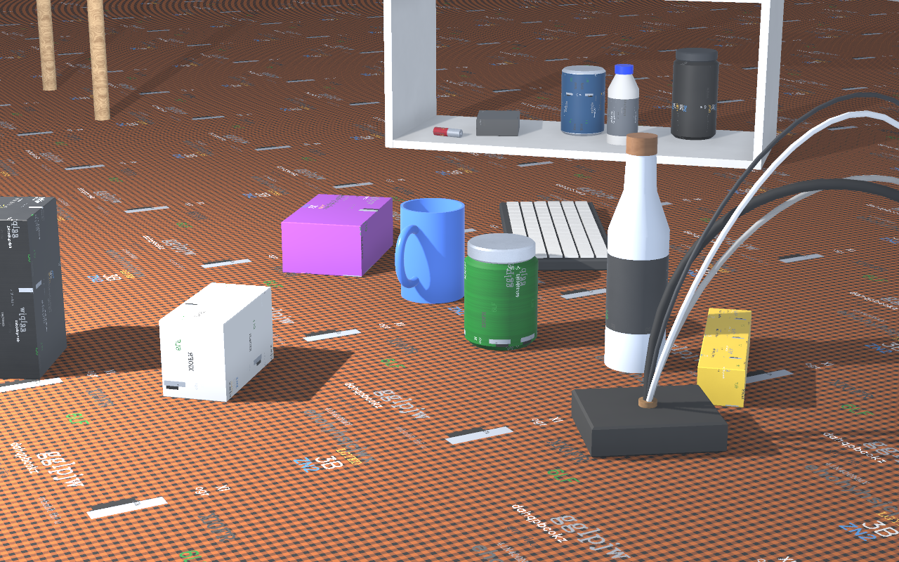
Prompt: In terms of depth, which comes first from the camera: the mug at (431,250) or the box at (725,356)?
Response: box

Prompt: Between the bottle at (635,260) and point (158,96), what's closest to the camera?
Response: bottle at (635,260)

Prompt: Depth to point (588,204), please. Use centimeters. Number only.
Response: 214

